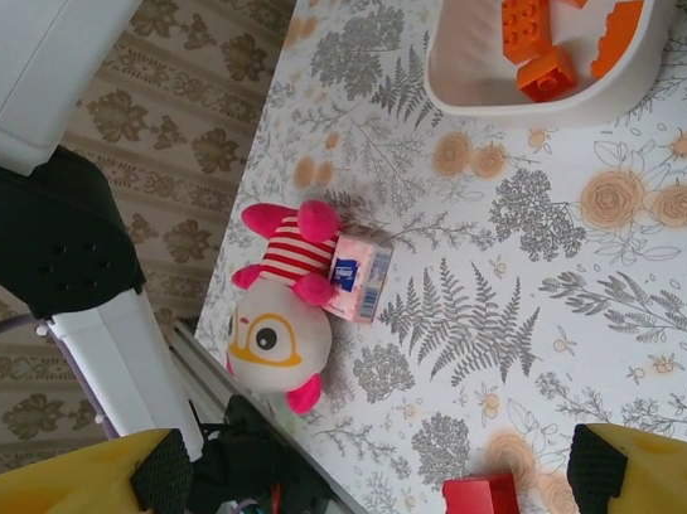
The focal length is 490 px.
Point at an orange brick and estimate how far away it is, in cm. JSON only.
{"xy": [526, 10], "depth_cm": 37.3}
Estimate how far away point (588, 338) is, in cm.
32.3
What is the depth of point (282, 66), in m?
0.665
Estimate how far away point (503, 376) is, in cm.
36.1
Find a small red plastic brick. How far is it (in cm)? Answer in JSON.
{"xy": [480, 502], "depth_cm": 32.3}
